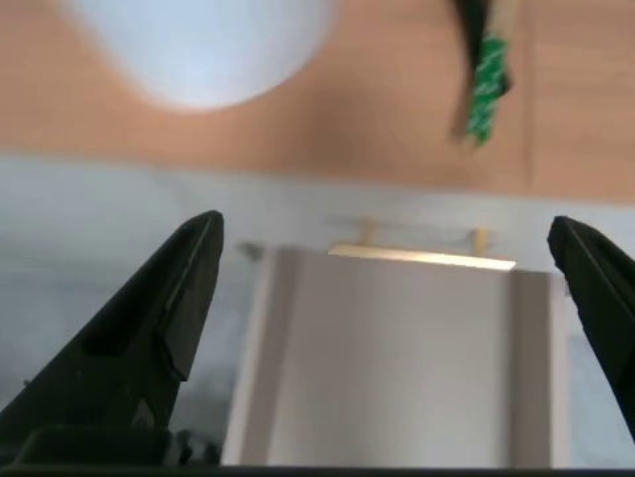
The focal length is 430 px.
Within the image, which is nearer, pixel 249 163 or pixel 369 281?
pixel 249 163

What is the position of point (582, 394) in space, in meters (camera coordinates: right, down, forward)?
(0.545, 0.320, 0.838)

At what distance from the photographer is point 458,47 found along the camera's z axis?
0.266 meters

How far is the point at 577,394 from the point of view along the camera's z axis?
842 millimetres

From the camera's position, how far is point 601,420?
0.819 m

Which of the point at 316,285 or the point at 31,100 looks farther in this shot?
the point at 316,285

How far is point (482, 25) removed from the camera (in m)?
0.252

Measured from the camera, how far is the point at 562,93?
0.245 m

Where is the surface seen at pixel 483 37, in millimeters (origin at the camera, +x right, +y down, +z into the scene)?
(99, -120, 249)

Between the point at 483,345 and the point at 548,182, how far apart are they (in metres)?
0.414

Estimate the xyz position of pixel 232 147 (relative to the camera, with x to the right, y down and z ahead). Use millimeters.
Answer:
(-49, -53, 261)

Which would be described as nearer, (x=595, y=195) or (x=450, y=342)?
(x=595, y=195)

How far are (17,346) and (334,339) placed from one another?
86.9 centimetres

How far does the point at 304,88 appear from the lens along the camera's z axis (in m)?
0.265

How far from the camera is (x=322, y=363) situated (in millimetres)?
614

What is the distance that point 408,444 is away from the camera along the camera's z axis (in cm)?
56.9

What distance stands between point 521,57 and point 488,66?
39mm

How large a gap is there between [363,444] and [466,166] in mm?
467

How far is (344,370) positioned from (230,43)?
1.606 ft

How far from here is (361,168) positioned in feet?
0.806

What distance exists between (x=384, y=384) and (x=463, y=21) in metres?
0.475
